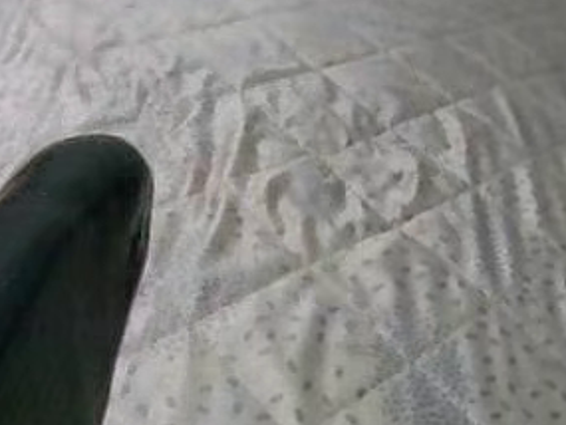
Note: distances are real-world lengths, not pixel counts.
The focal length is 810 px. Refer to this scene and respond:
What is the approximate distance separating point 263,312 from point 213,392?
0.07 m

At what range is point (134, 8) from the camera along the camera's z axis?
743 millimetres

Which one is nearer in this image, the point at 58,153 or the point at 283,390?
the point at 58,153

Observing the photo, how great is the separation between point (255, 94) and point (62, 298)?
0.62 m

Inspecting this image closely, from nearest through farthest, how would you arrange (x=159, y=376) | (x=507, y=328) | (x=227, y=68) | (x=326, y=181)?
(x=159, y=376) → (x=507, y=328) → (x=326, y=181) → (x=227, y=68)

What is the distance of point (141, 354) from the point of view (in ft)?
1.54

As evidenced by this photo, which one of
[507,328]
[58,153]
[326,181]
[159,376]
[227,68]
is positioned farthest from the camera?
[227,68]

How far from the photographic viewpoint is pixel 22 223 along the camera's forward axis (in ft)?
0.25

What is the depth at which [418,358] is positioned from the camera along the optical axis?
1.677ft

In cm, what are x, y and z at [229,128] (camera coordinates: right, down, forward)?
(-4.2, -6.8, 64.4)

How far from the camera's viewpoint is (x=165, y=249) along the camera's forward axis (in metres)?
0.53

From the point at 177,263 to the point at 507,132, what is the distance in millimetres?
364

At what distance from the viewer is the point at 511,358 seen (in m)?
0.53

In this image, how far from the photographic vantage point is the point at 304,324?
512 millimetres

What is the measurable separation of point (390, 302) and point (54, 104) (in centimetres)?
29.1

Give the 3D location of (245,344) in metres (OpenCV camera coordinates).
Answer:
(-0.021, 0.078, 0.490)

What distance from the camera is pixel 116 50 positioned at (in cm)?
68.9

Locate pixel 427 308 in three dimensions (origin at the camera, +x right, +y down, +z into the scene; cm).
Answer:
(9.9, 6.5, 54.5)

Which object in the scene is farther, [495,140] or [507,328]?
[495,140]

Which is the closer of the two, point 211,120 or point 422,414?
point 422,414

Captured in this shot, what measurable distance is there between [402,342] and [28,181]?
0.45m

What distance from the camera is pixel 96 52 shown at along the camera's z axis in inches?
26.73

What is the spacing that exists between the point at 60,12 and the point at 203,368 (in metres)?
0.39
